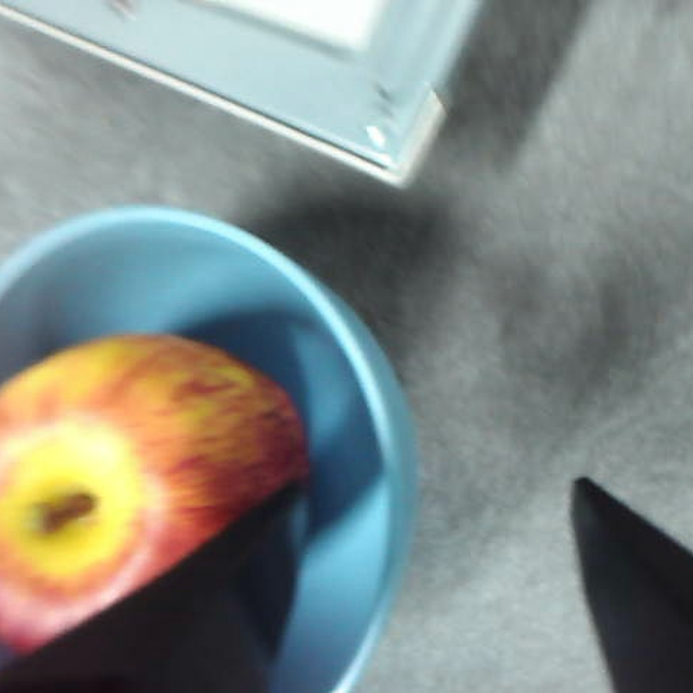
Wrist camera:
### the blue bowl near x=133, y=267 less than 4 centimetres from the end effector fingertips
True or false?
False.

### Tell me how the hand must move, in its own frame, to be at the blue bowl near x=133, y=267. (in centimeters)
Left: 7.6 centimetres, then up: 3.1 centimetres, then forward: 5.6 centimetres.

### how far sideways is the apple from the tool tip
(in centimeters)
Left: 6.5 centimetres.

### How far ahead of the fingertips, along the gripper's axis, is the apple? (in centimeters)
~0.8 centimetres.

